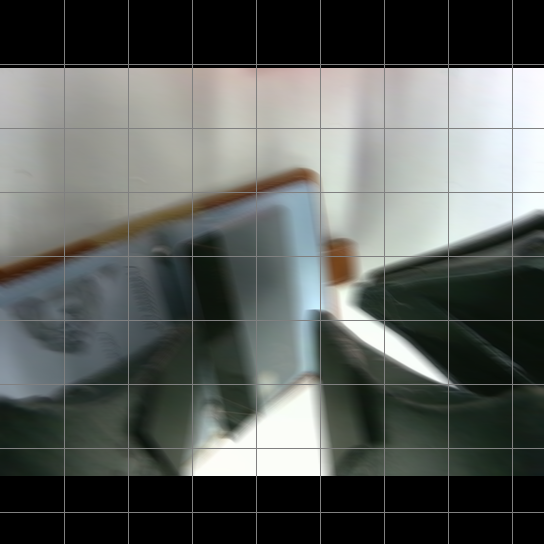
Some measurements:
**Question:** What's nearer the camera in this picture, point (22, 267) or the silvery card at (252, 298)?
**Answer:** point (22, 267)

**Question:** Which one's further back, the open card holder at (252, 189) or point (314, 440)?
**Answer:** point (314, 440)

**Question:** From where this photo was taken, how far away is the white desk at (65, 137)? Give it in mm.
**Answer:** approximately 113 mm

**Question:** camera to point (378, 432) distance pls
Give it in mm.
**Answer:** approximately 66 mm

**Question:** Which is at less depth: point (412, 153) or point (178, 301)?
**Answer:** point (178, 301)

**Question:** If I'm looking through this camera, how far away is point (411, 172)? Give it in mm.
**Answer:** approximately 217 mm

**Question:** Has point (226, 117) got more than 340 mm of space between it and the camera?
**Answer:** no

